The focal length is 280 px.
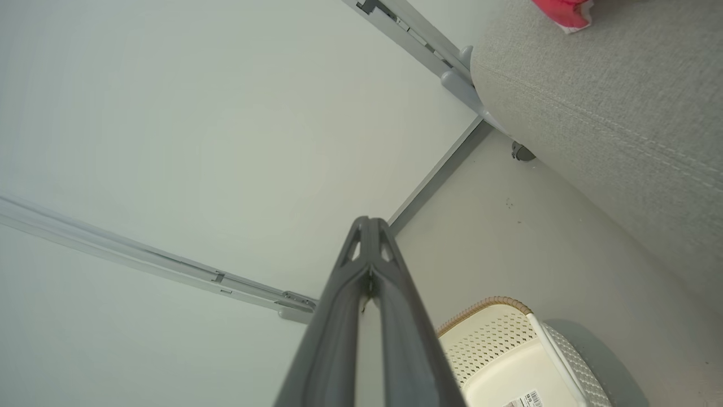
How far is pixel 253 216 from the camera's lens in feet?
2.966

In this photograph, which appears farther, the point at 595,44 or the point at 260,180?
the point at 260,180

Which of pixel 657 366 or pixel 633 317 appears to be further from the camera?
pixel 633 317

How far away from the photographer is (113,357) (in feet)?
2.259

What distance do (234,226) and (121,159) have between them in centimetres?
36.0

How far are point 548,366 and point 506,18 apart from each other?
1.706ft

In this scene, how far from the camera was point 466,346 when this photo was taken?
1.588 feet

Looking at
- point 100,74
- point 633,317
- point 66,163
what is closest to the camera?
point 633,317

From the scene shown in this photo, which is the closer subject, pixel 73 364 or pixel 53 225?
pixel 73 364

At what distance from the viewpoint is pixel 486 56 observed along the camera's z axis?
0.384 m

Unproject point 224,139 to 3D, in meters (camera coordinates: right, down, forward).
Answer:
(-0.371, -0.173, 0.758)

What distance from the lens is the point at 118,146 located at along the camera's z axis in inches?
29.13

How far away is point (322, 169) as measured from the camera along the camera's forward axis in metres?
0.830

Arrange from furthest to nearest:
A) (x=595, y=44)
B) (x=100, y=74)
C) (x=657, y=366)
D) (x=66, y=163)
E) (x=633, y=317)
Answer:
(x=66, y=163), (x=100, y=74), (x=633, y=317), (x=657, y=366), (x=595, y=44)

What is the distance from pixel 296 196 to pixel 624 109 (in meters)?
0.788

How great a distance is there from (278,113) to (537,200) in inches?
25.76

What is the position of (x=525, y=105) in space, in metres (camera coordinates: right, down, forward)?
(0.186, -0.110, 0.308)

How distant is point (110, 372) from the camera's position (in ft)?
2.353

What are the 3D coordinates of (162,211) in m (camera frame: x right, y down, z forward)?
(-0.623, 0.026, 0.868)

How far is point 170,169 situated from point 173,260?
1.196 feet

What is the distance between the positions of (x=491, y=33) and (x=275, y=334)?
0.999m

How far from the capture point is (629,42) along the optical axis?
0.625 ft

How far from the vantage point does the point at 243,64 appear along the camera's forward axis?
2.166 ft
